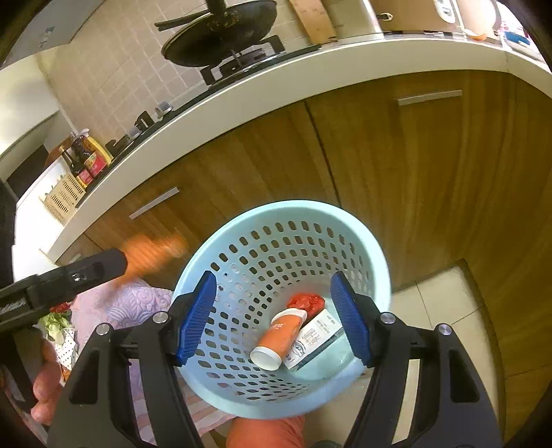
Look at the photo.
**what's the real distance point (x=153, y=270) to point (x=149, y=76)
Report lengths in centimetres.**
75.8 cm

**How far into the scene is point (x=149, y=76), counting from the camera (centimetres)?**
59.5 cm

**Which is nearer to us in this shot, point (x=276, y=114) or point (x=115, y=209)?**
point (x=276, y=114)

**Is point (x=356, y=310) in front of point (x=276, y=225), as seen from the camera? True or false?**
true

**What's the depth to point (x=383, y=230) (centimetres)?**
43.2 cm

**Camera distance of point (x=153, y=270) (centimetres)?**
50.8 cm

